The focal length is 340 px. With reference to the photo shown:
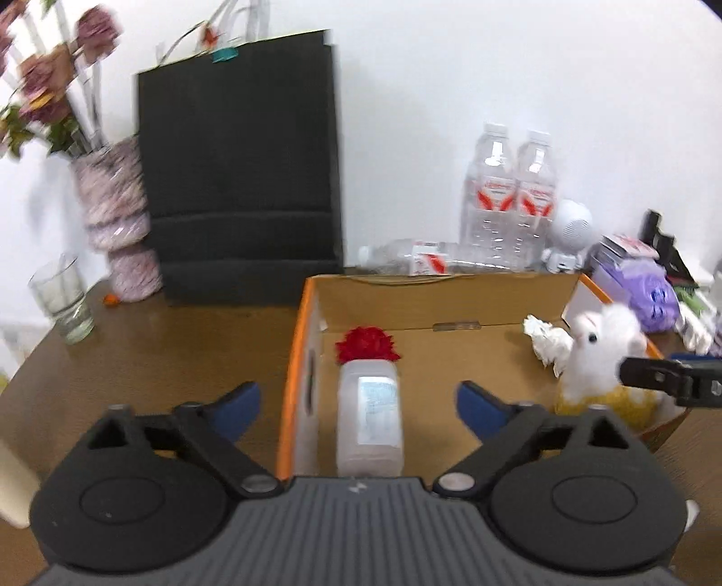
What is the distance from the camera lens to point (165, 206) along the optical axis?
0.358 meters

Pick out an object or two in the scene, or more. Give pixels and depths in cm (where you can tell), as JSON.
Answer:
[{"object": "glass", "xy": [63, 302]}, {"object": "white plastic bottle", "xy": [369, 417], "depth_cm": 20.3}, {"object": "open cardboard box", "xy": [428, 297], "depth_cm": 35.6}, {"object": "black paper bag", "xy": [239, 180], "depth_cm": 34.4}, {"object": "red fabric flower", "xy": [366, 345], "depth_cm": 31.1}, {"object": "white-and-yellow plush alpaca", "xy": [600, 356], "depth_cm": 20.0}]

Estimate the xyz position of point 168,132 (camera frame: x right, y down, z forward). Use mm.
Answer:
(-222, -198, 311)

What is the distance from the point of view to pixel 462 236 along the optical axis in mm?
485

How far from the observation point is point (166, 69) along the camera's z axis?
0.273 meters

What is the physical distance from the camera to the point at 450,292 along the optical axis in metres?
0.353

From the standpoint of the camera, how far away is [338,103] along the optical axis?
15.47 inches

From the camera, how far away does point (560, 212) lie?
418mm

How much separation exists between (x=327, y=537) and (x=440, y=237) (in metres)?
0.493

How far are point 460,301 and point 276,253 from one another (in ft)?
0.713

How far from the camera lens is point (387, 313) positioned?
1.197 ft

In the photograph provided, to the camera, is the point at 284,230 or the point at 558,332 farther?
the point at 284,230

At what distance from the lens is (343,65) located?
1.191ft

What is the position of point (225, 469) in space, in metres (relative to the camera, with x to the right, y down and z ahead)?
(-0.029, 0.036, 0.062)

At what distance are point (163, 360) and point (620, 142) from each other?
735 millimetres

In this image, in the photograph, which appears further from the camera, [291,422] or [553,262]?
[553,262]

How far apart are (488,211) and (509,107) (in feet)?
0.524

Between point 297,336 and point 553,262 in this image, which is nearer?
point 297,336
